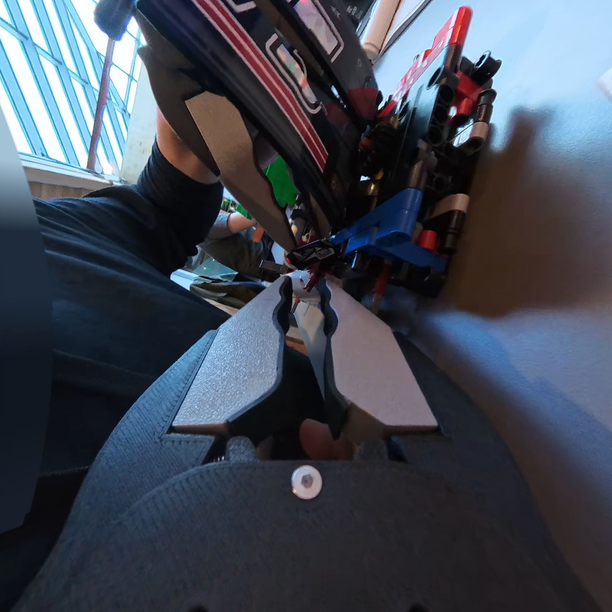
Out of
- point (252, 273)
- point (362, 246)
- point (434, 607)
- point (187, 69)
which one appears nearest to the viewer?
point (434, 607)

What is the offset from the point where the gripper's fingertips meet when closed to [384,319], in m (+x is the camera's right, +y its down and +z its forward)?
(0.048, 0.022, 0.003)

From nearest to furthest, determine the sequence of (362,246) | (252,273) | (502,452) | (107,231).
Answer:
(502,452), (362,246), (107,231), (252,273)

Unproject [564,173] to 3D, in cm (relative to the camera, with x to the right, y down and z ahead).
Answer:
(8.8, -4.5, 8.7)

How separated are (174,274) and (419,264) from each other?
9.365 feet

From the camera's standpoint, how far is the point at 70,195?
3.518 meters

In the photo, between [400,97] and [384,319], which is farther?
[384,319]

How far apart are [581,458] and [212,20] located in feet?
0.493

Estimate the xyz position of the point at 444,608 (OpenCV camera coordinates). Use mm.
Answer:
(20, 43, 36)

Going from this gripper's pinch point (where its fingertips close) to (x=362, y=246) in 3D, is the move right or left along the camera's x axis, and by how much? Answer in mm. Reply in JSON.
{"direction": "right", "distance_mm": 24}

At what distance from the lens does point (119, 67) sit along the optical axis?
14.812 ft

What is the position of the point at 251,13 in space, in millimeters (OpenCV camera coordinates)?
(-16, -88, 77)

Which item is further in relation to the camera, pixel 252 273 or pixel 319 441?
pixel 252 273

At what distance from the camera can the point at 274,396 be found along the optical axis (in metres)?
0.071

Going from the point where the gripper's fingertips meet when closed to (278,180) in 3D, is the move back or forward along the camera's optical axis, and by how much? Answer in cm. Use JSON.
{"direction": "forward", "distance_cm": 39.9}

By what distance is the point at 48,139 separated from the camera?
384.9 centimetres

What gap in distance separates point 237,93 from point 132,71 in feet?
22.739

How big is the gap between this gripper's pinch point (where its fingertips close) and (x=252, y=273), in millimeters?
1428

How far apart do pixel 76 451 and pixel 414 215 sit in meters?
0.199

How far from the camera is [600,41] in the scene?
0.296 feet

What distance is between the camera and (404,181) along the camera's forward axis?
9.1 cm

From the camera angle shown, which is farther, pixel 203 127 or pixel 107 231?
pixel 107 231

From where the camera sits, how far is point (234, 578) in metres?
0.039

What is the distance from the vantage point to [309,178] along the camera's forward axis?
10.4cm

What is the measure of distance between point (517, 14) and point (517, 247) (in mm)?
141

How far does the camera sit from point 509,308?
0.090 metres

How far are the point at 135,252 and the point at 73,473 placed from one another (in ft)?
0.900
